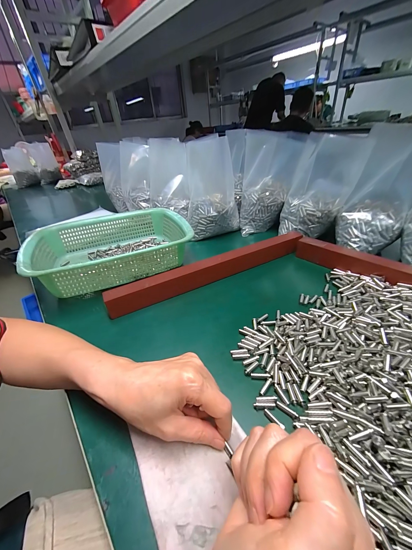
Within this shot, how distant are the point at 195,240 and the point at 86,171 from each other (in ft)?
3.82

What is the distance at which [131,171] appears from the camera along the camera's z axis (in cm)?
70.1

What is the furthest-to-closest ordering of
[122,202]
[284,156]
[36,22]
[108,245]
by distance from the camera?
1. [36,22]
2. [122,202]
3. [108,245]
4. [284,156]

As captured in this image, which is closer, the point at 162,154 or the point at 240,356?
the point at 240,356

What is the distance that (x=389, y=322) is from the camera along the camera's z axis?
280mm

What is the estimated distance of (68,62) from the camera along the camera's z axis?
0.87 m

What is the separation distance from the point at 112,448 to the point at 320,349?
238 millimetres

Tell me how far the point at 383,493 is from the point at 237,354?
0.15 meters

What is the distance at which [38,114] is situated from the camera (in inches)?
53.55

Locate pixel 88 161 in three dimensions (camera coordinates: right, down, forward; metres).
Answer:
(-0.722, -0.695, 1.324)

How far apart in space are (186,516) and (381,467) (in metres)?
0.15

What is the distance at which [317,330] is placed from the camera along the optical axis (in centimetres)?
28.0

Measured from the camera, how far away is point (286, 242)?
0.44 m

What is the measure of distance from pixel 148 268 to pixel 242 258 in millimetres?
178

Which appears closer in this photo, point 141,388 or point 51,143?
point 141,388

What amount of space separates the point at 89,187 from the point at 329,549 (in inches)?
58.98

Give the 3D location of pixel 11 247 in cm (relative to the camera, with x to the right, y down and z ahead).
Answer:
(-188.4, -26.8, 207.3)

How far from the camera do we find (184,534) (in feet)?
0.49

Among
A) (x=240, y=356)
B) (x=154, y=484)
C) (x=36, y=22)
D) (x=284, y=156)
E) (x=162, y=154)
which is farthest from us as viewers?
(x=36, y=22)

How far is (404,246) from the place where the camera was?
37.2 cm

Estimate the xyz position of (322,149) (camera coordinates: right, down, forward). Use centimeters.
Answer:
(21.9, -23.7, 41.2)

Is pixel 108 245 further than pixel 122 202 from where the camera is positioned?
No

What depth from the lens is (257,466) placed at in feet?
0.40
